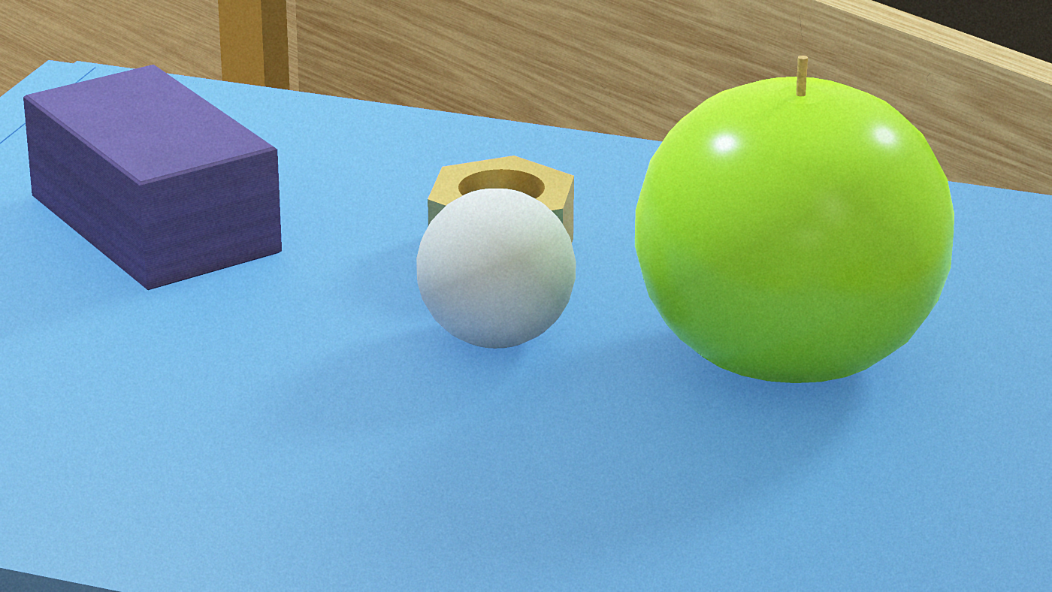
Of the two, the box at [153, 175] and the point at [200, 61], the one nearest the camera is the box at [153, 175].
Out of the ball at [496, 268] and the point at [260, 108], the one further from the camera is the point at [260, 108].
distance from the point at [947, 201] to the ball at [496, 268] is roughly 0.116 m
Between the point at [80, 52] and the box at [153, 175], the distance is 3.868 m.
Of the point at [80, 52] and the point at [947, 201], the lower depth value goes to the point at [947, 201].
The point at [200, 61] and the point at [260, 108] are 3.682 m apart.
Measured from the camera, the closer of the point at [100, 280] and the point at [387, 590] is the point at [387, 590].
